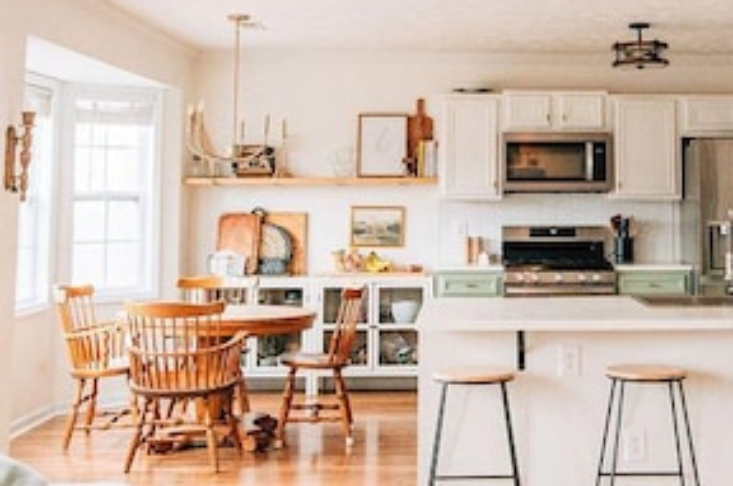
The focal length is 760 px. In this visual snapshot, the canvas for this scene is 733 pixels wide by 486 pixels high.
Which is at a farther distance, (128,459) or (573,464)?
(128,459)

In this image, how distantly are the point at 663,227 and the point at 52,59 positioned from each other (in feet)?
15.1

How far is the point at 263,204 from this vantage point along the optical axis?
21.6 feet

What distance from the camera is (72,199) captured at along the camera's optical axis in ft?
19.8

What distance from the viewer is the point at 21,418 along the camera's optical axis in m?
5.61

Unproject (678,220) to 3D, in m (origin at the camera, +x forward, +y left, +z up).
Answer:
(6.03, -2.61, 0.19)

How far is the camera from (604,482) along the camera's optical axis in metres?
3.32

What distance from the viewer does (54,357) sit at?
19.6 ft

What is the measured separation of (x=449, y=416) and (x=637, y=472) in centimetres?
88

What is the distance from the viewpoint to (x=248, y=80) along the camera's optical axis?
6.53 m

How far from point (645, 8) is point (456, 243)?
8.19 ft

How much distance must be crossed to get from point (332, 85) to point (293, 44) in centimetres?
53

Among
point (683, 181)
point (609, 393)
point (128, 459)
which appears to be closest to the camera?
point (609, 393)

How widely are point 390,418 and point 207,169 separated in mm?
2580

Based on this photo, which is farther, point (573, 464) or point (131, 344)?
point (131, 344)

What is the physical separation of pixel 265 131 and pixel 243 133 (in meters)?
0.20

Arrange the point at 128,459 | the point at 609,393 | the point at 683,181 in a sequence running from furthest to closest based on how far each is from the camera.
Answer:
the point at 683,181 > the point at 128,459 > the point at 609,393

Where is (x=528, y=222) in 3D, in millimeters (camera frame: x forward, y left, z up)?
(6236, -1370, 171)

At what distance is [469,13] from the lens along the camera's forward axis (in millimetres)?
4867

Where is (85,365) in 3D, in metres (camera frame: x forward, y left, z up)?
(5.12, 1.70, -0.76)

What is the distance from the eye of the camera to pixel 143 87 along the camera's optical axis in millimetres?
6177

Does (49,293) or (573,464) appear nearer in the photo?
(573,464)

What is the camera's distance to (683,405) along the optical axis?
10.4 feet
